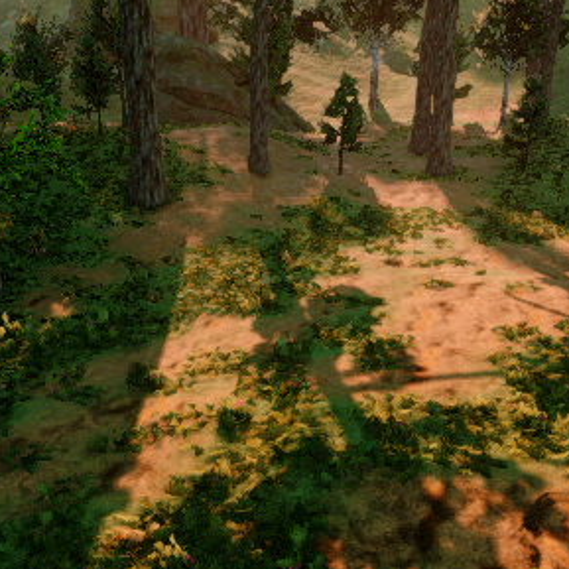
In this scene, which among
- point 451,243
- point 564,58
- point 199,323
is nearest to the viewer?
point 199,323

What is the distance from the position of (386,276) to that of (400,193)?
9874mm

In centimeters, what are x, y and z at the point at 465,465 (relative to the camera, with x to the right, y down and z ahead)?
(234, 238, 794)

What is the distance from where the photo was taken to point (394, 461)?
8.01 metres

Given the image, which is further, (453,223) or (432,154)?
(432,154)

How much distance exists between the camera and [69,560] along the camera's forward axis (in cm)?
652

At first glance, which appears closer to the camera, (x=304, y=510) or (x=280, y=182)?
(x=304, y=510)

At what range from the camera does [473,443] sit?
27.6 feet

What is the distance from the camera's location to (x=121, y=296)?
14.7m

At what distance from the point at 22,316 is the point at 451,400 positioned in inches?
365

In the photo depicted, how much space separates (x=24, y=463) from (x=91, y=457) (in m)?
0.93

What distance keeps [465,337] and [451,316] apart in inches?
48.0

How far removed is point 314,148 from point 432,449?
77.5ft

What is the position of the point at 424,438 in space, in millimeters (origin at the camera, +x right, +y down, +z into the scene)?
(1943, 2180, 8603)

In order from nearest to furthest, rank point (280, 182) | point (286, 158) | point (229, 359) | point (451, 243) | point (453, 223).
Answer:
point (229, 359) < point (451, 243) < point (453, 223) < point (280, 182) < point (286, 158)

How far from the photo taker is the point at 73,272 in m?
15.7

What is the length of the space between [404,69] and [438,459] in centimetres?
4231

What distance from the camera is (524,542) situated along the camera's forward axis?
6596 mm

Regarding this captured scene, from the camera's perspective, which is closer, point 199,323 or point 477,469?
point 477,469

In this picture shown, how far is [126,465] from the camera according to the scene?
27.3ft

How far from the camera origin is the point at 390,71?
4661 cm

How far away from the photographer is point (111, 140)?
24.5 metres

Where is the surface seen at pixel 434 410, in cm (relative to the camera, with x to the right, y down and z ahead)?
(222, 192, 925)
